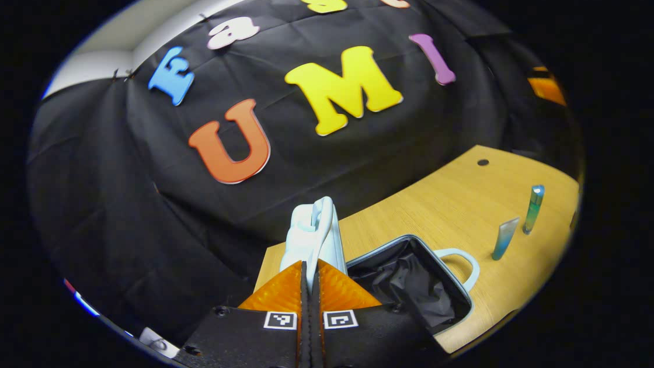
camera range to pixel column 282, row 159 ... 62.2 cm
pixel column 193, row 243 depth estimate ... 62.6 cm
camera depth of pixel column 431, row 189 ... 60.5 cm
